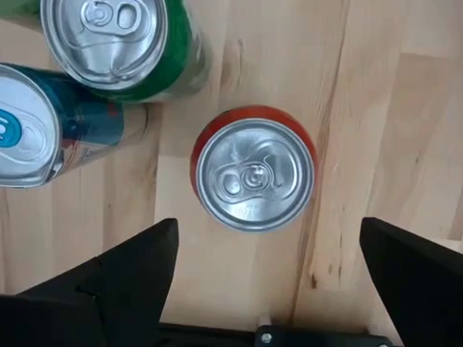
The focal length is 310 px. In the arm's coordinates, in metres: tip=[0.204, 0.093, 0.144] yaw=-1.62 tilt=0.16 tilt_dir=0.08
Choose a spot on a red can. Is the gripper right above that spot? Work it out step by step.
Red can: at (255, 178)
Where the gripper would land: (270, 200)
Offset right in the image ≈ -0.007 m
Offset up in the image ≈ 0.011 m
Image right, in the arm's axes = (cos(yaw), sin(yaw)) = (cos(-1.62), sin(-1.62)) = (-0.049, -0.999)
Image up, in the arm's axes = (-sin(yaw), cos(yaw)) = (0.999, -0.049)
Move = offset right × image right + offset up × image up = -0.007 × (-0.049, -0.999) + 0.011 × (0.999, -0.049) = (0.011, 0.006) m
Goal = tip + move = (0.204, 0.093) + (0.011, 0.006) = (0.215, 0.099) m
Length of the move = √(0.011² + 0.006²) = 0.013 m
Lined up (within 0.02 m)? 0.013 < 0.02, so yes
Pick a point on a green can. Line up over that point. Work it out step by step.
Green can: at (122, 40)
Where the gripper would land: (270, 200)
Offset right in the image ≈ -0.060 m
Offset up in the image ≈ 0.068 m
Image right, in the arm's axes = (cos(yaw), sin(yaw)) = (cos(-1.62), sin(-1.62)) = (-0.049, -0.999)
Image up, in the arm's axes = (-sin(yaw), cos(yaw)) = (0.999, -0.049)
Move = offset right × image right + offset up × image up = -0.060 × (-0.049, -0.999) + 0.068 × (0.999, -0.049) = (0.071, 0.057) m
Goal = tip + move = (0.204, 0.093) + (0.071, 0.057) = (0.275, 0.150) m
Length of the move = √(0.071² + 0.057²) = 0.091 m
Already lined up (within 0.02 m)? 0.091 ≥ 0.02, so no
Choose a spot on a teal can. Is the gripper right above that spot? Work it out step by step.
Teal can: at (5, 120)
Where the gripper would land: (270, 200)
Offset right in the image ≈ -0.109 m
Offset up in the image ≈ 0.037 m
Image right, in the arm's axes = (cos(yaw), sin(yaw)) = (cos(-1.62), sin(-1.62)) = (-0.049, -0.999)
Image up, in the arm's axes = (-sin(yaw), cos(yaw)) = (0.999, -0.049)
Move = offset right × image right + offset up × image up = -0.109 × (-0.049, -0.999) + 0.037 × (0.999, -0.049) = (0.042, 0.107) m
Goal = tip + move = (0.204, 0.093) + (0.042, 0.107) = (0.246, 0.200) m
Length of the move = √(0.042² + 0.107²) = 0.115 m
Lined up (within 0.02 m)? 0.115 ≥ 0.02, so no
